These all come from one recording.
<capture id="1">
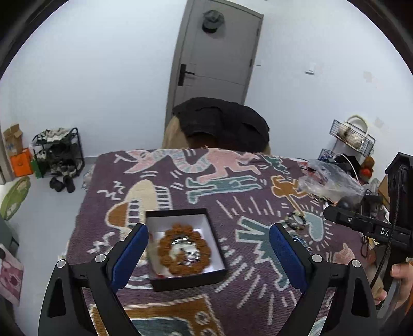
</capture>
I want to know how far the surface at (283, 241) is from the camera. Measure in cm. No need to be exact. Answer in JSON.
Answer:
{"result_cm": 9}
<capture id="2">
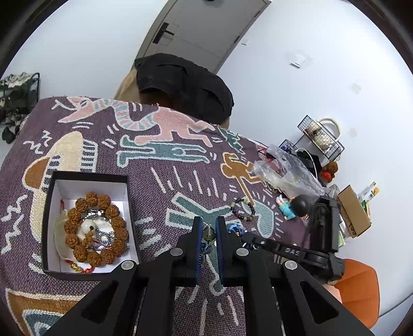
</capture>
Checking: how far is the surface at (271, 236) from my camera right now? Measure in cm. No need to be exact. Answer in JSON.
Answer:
{"result_cm": 34}
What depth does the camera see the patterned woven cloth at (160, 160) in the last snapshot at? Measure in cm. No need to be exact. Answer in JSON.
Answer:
{"result_cm": 31}
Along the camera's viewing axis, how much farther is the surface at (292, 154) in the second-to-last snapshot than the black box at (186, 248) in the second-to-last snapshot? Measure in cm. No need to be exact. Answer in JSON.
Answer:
{"result_cm": 89}
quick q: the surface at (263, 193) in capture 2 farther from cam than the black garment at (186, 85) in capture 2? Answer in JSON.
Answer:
{"result": false}
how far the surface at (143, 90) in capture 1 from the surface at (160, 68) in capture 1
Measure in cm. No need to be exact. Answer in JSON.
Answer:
{"result_cm": 27}
